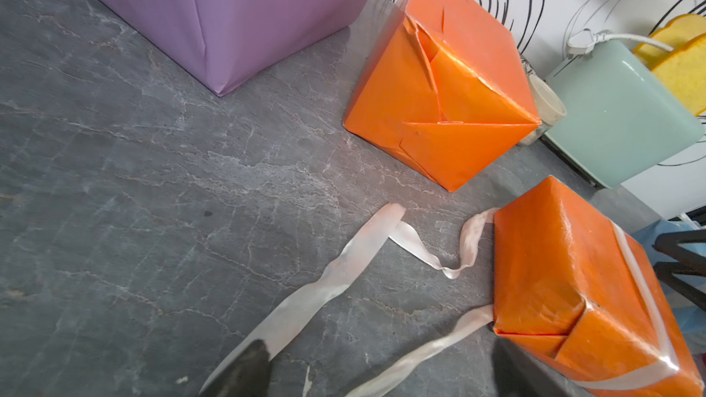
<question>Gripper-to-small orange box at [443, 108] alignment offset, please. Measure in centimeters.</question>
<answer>Right: 5.4cm / up: 4.2cm</answer>
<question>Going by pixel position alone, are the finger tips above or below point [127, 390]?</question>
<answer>Above</answer>
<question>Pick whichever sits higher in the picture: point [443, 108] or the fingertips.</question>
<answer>Point [443, 108]</answer>
